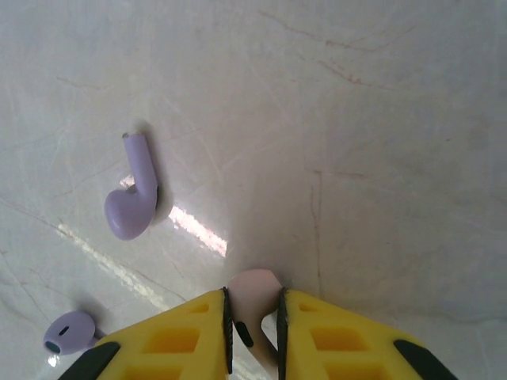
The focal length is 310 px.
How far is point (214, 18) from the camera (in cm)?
7.9
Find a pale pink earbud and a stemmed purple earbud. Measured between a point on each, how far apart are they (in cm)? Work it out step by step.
Pale pink earbud: at (253, 289), depth ≈ 8.8 cm
Stemmed purple earbud: at (131, 202), depth ≈ 9.1 cm
Difference in the image plane ≈ 4.4 cm
Depth difference = 9.1 - 8.8 = 0.3 cm
Total distance = √(difference in the image plane² + depth difference²) = √(4.4² + 0.3²) = 4.4 cm
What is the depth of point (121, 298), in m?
0.113
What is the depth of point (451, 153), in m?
0.071
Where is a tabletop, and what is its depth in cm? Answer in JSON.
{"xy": [380, 119], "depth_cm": 7.4}
